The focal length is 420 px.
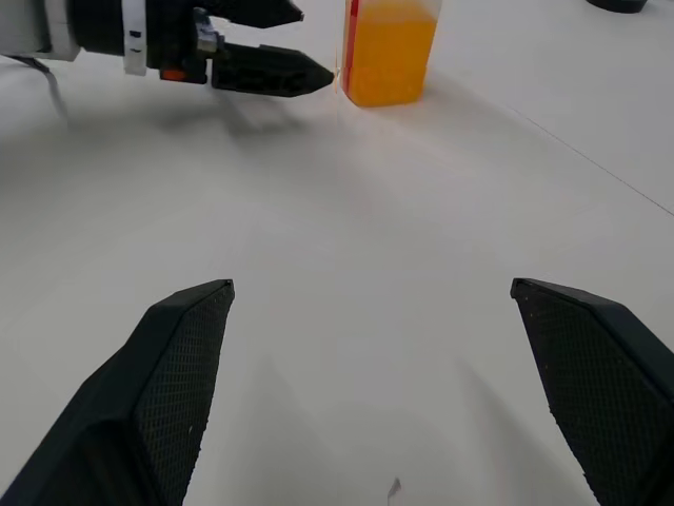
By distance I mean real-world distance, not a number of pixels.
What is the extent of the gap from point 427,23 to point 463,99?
7.0 centimetres

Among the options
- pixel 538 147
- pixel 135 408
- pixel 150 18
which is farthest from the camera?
pixel 538 147

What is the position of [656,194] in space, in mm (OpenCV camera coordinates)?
(200, -37, 252)

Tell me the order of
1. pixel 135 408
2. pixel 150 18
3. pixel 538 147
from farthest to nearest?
pixel 538 147 → pixel 150 18 → pixel 135 408

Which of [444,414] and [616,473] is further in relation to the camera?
[444,414]

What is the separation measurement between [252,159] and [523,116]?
20.3 centimetres

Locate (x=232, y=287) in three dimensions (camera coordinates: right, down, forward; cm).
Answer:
(-2.5, 0.8, 10.6)

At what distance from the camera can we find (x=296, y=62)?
0.814 feet

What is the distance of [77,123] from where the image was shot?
0.265m

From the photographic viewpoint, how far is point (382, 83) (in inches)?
11.39

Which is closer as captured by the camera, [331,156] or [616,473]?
[616,473]

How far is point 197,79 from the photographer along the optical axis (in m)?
0.241

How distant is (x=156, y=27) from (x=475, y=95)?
8.99 inches

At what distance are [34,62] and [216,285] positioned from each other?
1.055ft

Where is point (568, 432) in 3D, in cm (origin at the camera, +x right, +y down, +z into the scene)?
(4.6, 3.4, 7.9)

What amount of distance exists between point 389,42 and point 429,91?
6.6 cm

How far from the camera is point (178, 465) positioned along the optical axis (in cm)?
6.9

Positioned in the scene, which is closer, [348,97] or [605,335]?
[605,335]

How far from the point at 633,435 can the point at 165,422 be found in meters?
0.072

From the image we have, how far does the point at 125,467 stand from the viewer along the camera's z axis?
0.060 m

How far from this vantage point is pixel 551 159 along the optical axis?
26.9 centimetres

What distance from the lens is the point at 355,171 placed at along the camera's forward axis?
0.250 meters

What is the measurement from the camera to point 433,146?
27.3 centimetres
